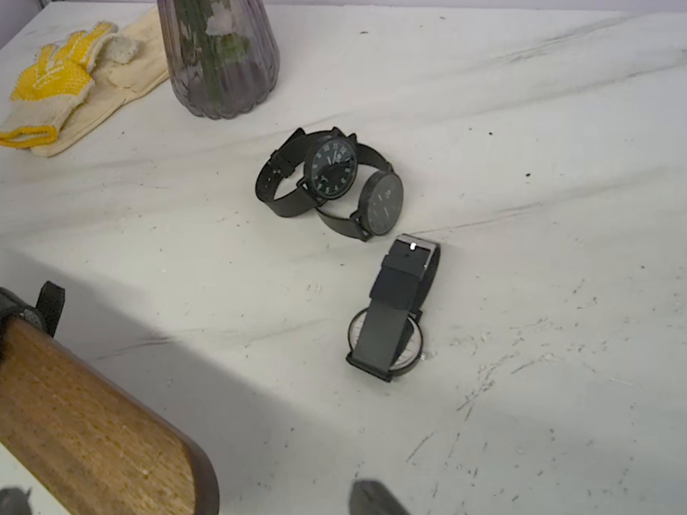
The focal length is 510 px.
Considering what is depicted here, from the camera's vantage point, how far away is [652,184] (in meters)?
0.388

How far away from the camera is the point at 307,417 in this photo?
30.2 centimetres

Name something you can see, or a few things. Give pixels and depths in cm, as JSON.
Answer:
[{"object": "wooden stand", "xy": [88, 429], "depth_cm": 20.8}]

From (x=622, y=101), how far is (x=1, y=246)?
0.487 meters

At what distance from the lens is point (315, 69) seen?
48.6 cm

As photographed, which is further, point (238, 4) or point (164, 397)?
point (238, 4)

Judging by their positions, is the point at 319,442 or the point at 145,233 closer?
the point at 319,442

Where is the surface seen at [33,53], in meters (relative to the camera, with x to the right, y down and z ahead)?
(-0.390, -0.245, 0.565)

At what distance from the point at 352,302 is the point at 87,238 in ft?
0.707

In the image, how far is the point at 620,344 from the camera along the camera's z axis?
12.87 inches

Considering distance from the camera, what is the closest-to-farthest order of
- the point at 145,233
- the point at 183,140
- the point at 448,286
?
1. the point at 448,286
2. the point at 145,233
3. the point at 183,140

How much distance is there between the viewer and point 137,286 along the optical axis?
1.162 ft

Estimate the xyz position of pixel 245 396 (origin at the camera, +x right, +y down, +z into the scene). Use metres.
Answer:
(-0.059, 0.077, 0.309)

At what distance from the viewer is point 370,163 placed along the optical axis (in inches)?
15.23

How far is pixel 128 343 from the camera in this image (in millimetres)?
328

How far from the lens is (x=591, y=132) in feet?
1.372

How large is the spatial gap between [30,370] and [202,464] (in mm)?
97

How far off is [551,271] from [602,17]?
250 mm
